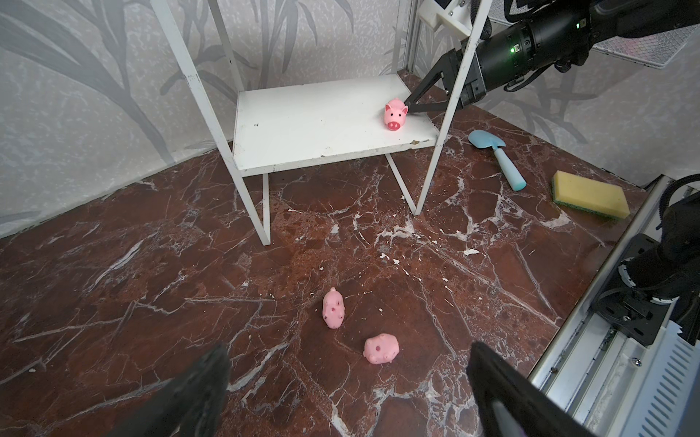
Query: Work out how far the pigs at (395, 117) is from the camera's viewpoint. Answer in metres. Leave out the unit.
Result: 0.344
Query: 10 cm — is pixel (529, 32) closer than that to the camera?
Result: No.
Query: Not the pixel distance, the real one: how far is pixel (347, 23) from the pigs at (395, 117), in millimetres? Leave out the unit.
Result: 507
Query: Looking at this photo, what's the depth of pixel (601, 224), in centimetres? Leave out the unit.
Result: 46.0
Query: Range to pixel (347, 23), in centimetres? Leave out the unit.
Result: 68.2
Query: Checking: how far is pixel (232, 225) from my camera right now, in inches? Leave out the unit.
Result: 18.3
